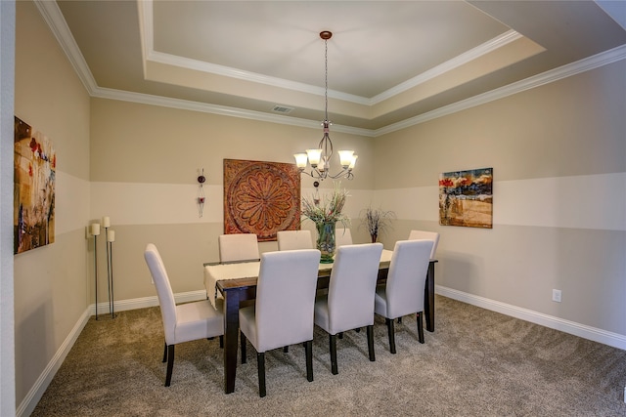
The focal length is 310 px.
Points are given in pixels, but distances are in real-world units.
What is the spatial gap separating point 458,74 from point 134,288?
4603 millimetres

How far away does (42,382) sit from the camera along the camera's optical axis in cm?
209

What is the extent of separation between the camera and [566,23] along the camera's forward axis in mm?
2367

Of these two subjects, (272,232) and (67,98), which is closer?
(67,98)

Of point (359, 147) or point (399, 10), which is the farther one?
point (359, 147)

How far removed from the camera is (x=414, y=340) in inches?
115

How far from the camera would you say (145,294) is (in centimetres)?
383

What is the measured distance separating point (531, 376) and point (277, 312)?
1.97 metres

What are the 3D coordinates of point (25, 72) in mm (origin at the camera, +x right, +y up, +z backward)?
(-1748, 828, -1877)

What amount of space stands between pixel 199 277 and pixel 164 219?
896 millimetres

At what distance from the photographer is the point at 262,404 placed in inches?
79.3

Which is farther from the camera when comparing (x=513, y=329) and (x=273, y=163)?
(x=273, y=163)

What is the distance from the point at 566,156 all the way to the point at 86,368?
4723 millimetres

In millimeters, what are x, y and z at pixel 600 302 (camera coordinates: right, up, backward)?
(2681, -877, -2879)

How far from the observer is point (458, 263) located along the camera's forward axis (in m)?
4.13

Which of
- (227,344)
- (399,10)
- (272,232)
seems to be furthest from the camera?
(272,232)

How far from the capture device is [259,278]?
2037mm

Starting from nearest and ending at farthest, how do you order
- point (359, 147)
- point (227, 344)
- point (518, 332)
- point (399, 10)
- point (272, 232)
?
point (227, 344)
point (399, 10)
point (518, 332)
point (272, 232)
point (359, 147)

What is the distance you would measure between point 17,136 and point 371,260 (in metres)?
2.37

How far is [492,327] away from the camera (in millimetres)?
3223

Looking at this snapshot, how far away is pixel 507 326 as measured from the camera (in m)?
3.25

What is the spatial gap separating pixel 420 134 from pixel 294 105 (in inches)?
76.7

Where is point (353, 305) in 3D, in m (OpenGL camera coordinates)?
(0.32, -0.77, -2.46)
